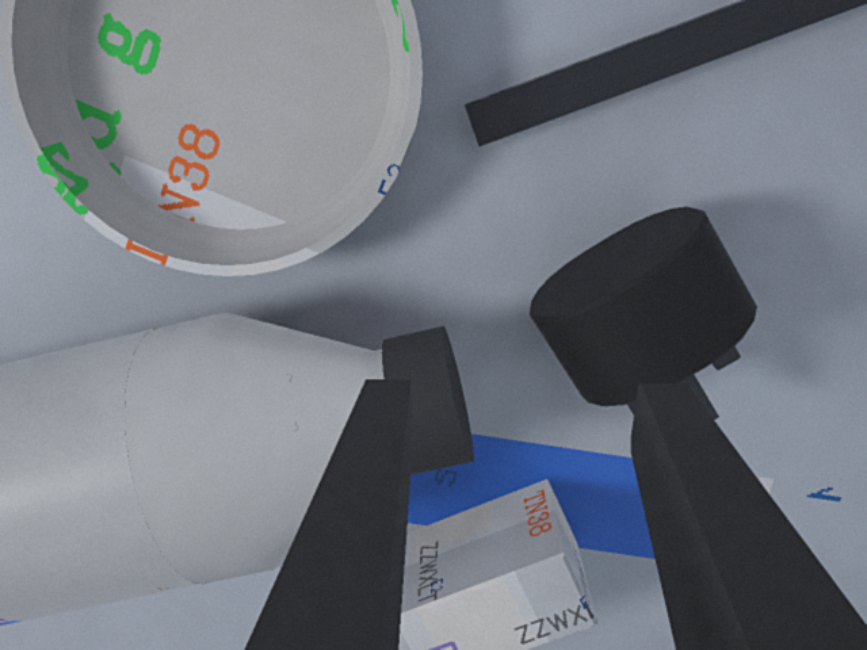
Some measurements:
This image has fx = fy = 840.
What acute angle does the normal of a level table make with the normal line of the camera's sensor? approx. 18°
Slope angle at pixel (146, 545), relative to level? approx. 12°
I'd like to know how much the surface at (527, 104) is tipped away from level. approx. 0°
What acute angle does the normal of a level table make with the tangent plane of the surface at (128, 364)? approx. 23°
